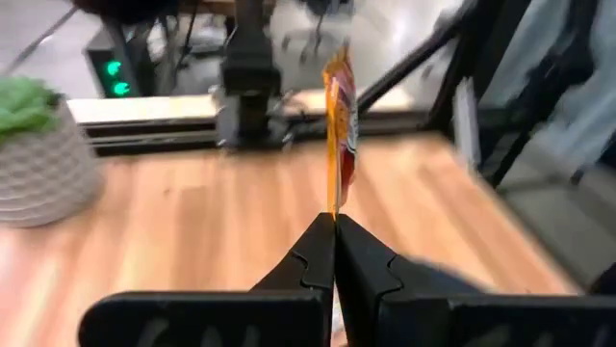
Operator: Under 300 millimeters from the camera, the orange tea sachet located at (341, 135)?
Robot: Yep.
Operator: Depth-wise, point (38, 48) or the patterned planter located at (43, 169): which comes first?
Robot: The patterned planter located at (43, 169).
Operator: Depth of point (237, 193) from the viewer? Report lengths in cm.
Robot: Roughly 46.1 centimeters.
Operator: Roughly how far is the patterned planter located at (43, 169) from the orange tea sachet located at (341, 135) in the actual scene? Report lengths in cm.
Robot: Roughly 39.6 centimeters.
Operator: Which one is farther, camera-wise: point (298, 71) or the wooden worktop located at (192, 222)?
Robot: Point (298, 71).
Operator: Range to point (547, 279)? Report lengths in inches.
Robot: Roughly 15.4 inches.
